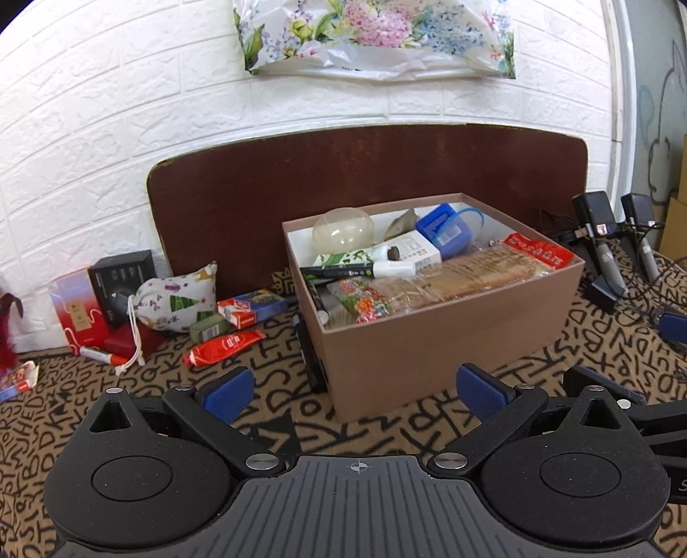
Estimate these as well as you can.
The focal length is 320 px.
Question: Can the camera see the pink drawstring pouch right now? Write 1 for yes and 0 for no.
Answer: 0

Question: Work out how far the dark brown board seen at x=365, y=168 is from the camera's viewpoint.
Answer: 0.447 m

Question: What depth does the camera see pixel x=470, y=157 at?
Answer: 0.480 m

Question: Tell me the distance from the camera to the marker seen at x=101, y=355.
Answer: 0.364 m

